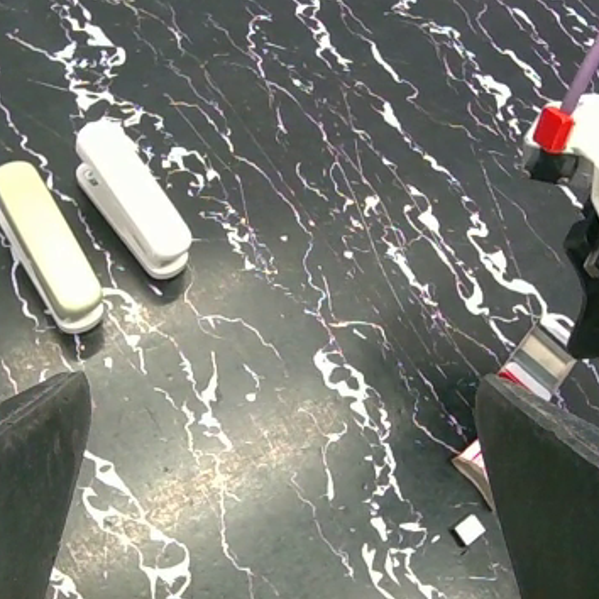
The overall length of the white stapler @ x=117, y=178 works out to 0.109 metres.
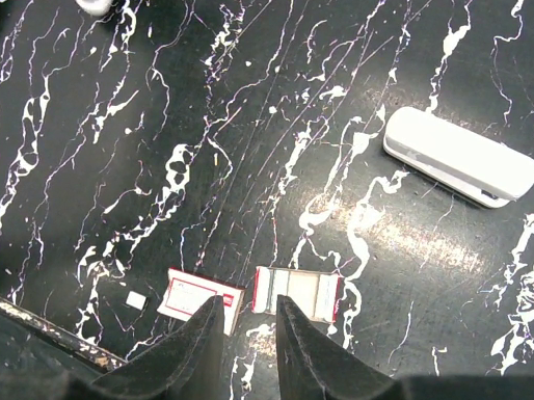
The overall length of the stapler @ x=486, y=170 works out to 0.103 metres.
